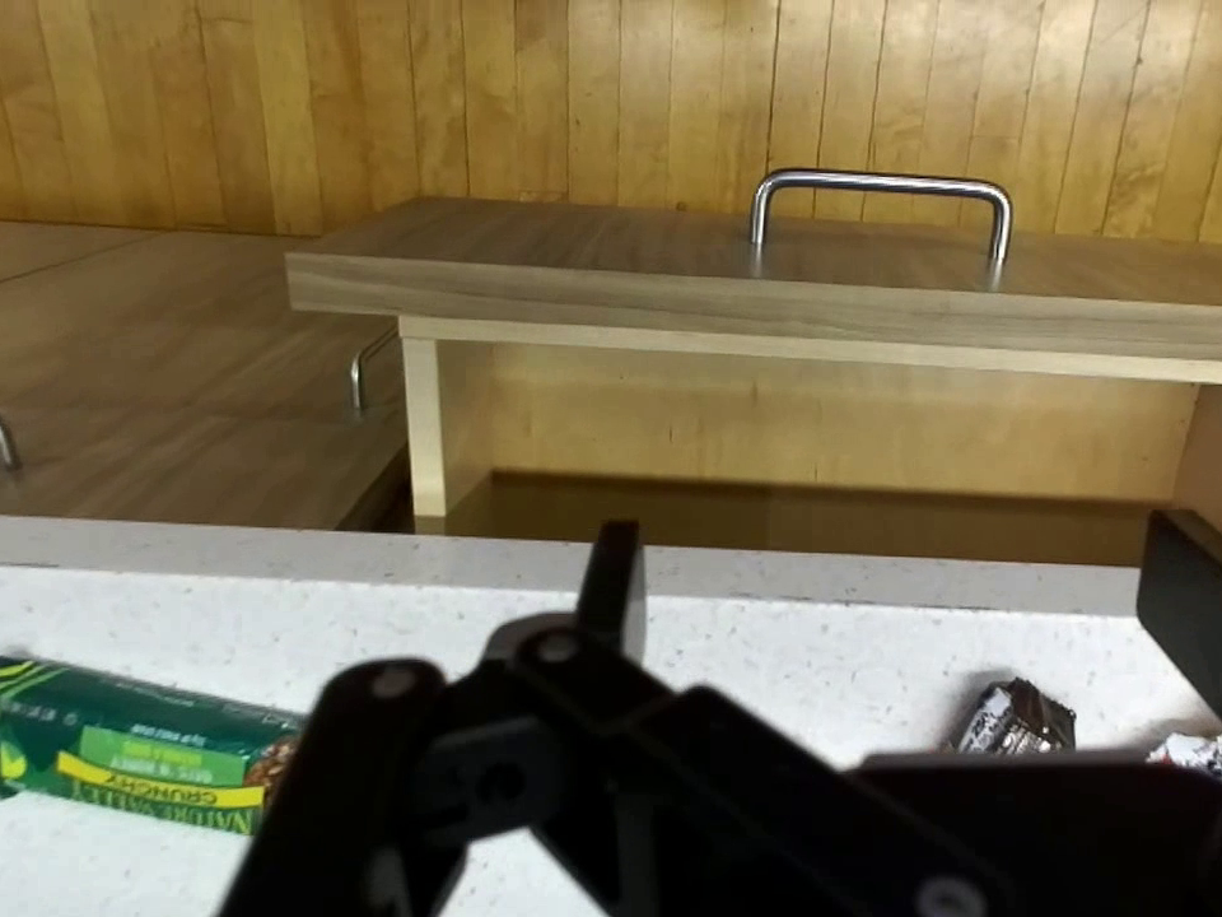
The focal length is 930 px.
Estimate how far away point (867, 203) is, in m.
1.102
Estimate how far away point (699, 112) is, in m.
1.062
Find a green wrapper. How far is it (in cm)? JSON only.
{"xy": [136, 744], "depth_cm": 30.5}
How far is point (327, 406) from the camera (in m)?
0.541
